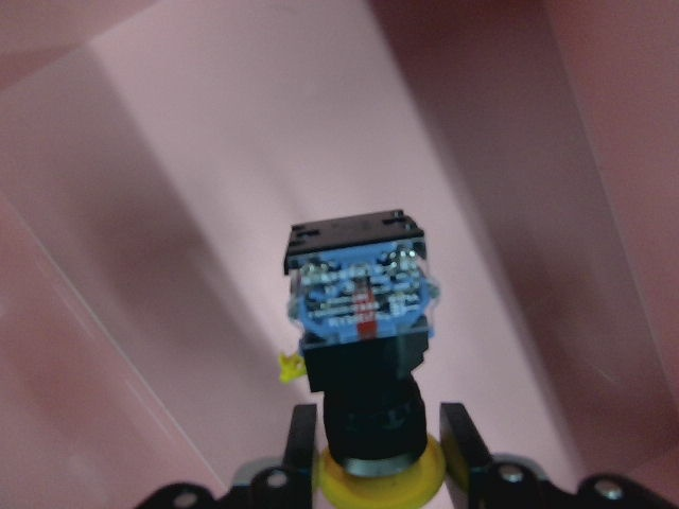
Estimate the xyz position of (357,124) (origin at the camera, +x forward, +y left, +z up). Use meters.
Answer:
(0.211, -0.007, 0.056)

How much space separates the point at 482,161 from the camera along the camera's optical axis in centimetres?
22.1

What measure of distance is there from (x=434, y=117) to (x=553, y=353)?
0.135m

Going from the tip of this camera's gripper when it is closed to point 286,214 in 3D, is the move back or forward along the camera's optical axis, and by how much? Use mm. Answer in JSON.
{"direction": "forward", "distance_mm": 59}

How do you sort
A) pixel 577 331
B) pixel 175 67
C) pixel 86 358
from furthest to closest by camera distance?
pixel 577 331 → pixel 86 358 → pixel 175 67

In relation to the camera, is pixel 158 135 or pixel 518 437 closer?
pixel 158 135

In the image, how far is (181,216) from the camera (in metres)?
0.214

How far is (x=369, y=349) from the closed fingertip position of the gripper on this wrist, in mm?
53

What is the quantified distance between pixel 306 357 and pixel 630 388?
221 millimetres

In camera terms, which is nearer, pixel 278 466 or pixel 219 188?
pixel 278 466

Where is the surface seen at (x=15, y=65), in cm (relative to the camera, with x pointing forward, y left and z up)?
(18.8, 12.5, 7.3)

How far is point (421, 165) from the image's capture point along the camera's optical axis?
219 millimetres

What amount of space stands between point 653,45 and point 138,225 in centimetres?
21.1

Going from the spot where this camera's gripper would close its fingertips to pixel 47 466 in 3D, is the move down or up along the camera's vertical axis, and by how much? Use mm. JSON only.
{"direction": "down", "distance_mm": 47}

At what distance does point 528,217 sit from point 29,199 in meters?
0.220

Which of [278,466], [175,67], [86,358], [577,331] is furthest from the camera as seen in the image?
[577,331]

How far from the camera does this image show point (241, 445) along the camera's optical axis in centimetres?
24.8

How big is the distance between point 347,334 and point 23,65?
170 millimetres

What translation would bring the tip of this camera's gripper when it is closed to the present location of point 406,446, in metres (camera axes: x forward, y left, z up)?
(-0.033, -0.005, 0.008)

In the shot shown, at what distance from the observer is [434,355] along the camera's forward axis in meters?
0.246

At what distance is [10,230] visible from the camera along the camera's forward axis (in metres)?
0.209

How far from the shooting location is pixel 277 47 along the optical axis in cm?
20.0

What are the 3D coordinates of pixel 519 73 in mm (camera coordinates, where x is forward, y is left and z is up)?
(212, -77, 79)

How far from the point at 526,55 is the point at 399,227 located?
0.439 ft

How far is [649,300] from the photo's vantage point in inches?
9.52

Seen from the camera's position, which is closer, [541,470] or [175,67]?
[541,470]

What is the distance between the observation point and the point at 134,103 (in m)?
0.200
